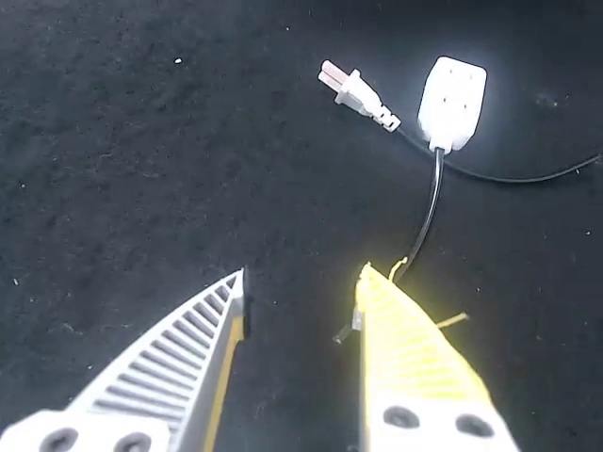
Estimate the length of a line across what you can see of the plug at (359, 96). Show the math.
True size ~ 1.7 cm
Opposite edges: (347, 106), (370, 87)
Size in pixels = sqrt((370 - 347)**2 + (106 - 87)**2) = 30 px
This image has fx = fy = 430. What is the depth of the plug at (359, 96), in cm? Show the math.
Distance from the camera = focal length * true size / size in pixels = 430 * 1.7 / 30 = 24.4 cm
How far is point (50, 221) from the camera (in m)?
0.21
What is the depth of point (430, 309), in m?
0.21
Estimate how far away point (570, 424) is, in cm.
19.2
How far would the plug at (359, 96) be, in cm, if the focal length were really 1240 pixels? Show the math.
Distance from the camera = focal length * true size / size in pixels = 1240 * 1.7 / 30 = 70.3 cm
